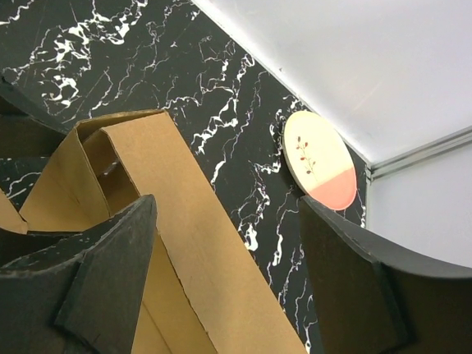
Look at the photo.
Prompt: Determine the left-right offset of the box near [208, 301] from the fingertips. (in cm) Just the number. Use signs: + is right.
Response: -1.1

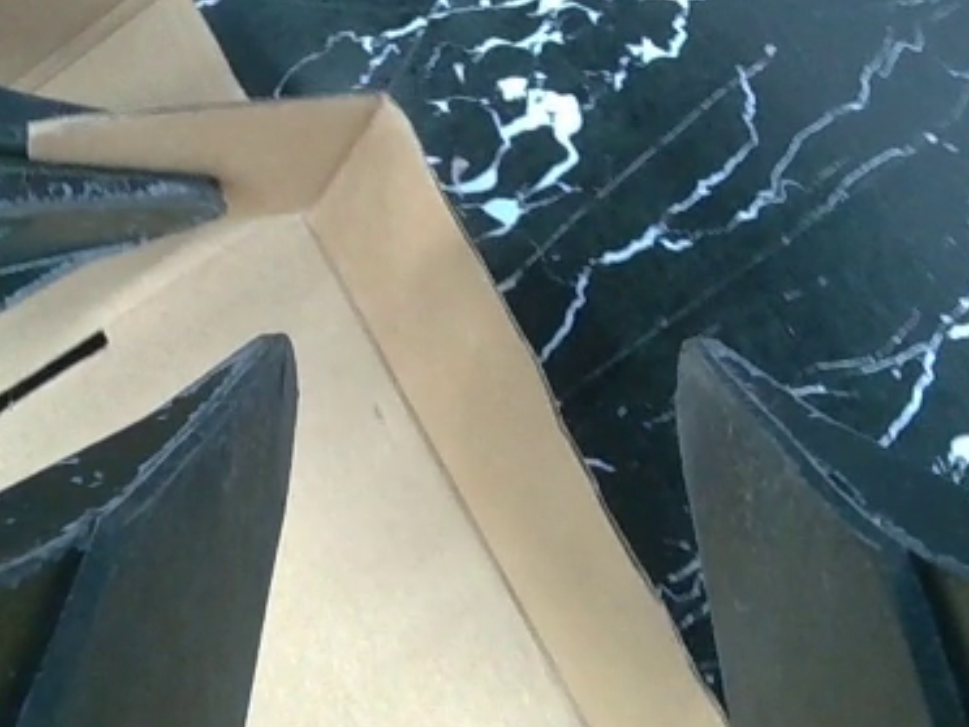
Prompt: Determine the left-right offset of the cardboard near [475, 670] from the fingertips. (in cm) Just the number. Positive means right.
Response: -0.3

